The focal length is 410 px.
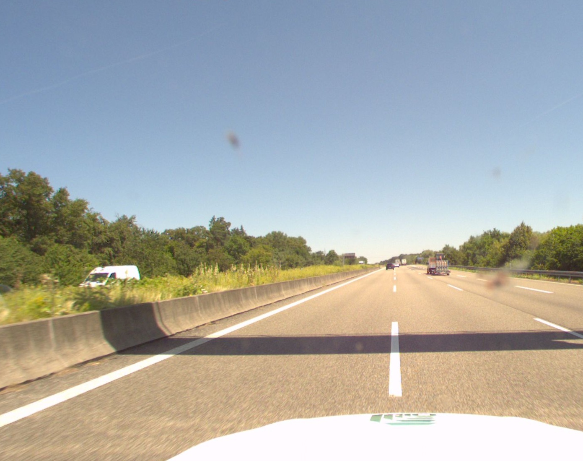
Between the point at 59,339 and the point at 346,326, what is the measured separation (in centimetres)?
550

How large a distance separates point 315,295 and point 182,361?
14.1 meters

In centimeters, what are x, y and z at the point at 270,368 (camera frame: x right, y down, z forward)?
(-26, 203, 617)

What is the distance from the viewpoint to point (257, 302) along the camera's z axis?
15.3m

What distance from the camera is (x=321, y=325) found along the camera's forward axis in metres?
10.4

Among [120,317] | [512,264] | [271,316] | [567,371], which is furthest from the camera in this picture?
[512,264]

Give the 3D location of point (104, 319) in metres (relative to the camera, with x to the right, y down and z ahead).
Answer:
(-3.08, 1.57, 8.08)

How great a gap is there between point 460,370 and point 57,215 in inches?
2903

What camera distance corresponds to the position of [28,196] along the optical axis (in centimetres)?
6603

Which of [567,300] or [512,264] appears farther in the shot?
[512,264]

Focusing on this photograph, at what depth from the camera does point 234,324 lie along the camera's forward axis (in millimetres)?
11105

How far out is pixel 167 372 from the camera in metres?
6.42

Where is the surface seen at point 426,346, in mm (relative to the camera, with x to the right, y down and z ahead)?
(2440, 2072, 6903)

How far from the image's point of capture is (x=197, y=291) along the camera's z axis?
1171cm

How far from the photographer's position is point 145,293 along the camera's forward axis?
33.8 feet

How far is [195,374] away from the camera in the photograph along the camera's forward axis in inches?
242

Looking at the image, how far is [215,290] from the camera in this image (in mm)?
12983

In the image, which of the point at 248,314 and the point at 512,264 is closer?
the point at 248,314

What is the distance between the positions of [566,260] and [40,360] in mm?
33115

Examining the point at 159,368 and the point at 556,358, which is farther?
the point at 159,368

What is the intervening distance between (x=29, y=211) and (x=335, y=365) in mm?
71802

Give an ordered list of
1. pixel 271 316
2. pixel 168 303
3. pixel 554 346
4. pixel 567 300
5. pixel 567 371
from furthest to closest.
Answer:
pixel 567 300 → pixel 271 316 → pixel 168 303 → pixel 554 346 → pixel 567 371

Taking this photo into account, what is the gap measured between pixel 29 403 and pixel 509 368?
589 cm
